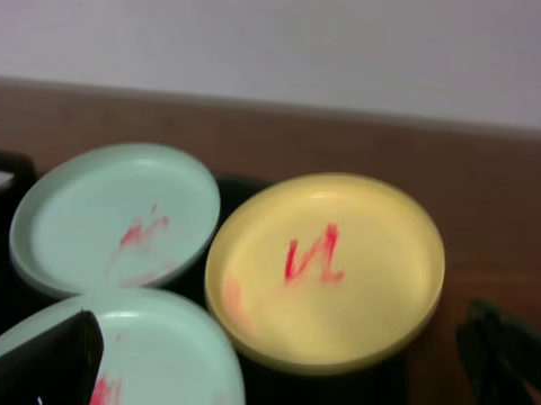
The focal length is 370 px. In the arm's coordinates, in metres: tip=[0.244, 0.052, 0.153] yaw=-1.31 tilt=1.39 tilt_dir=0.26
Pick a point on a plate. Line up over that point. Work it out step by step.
Plate: pixel (325, 262)
Going straight down, the gripper lands: below the picture
Gap right in the picture ~ 0.044 m
Gap up in the picture ~ 0.163 m
Picture right, in the arm's axes = (cos(yaw), sin(yaw)) = (cos(-1.31), sin(-1.31)) = (0.258, -0.966)
Picture up, in the arm's axes = (-sin(yaw), cos(yaw)) = (0.966, 0.258)
Move = gap right * picture right + gap up * picture up = 0.044 * (0.258, -0.966) + 0.163 * (0.966, 0.258) = (0.169, 0.000) m
New position = tip + move = (0.244, 0.052) + (0.169, 0.000) = (0.413, 0.052) m
Length of the move = sqrt(0.169**2 + 0.000**2) = 0.169 m
Already lined up (within 0.02 m)? 0.169 >= 0.02, so no
